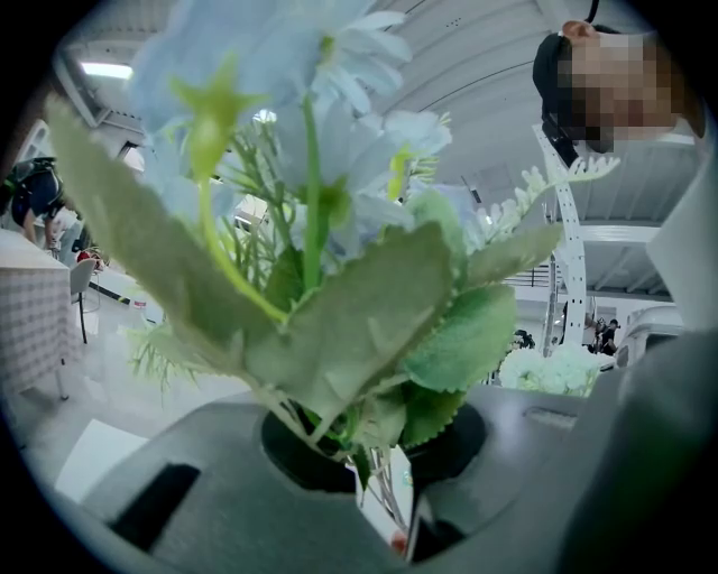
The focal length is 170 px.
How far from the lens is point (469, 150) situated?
1.278 meters

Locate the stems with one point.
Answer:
(379, 475)

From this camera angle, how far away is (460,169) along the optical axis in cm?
146.3

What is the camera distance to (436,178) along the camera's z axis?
167.9 cm

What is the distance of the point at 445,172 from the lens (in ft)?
5.157

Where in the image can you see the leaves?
[359, 326]
